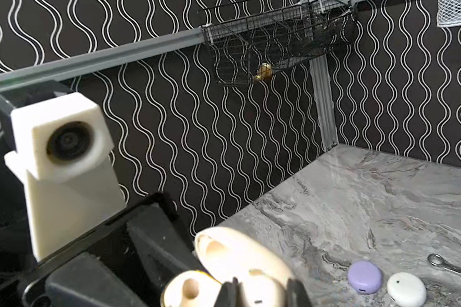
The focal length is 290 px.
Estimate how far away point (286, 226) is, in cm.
60.6
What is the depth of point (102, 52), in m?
0.514
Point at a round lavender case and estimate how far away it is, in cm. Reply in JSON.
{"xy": [364, 274], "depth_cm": 43.6}
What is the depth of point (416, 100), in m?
0.720
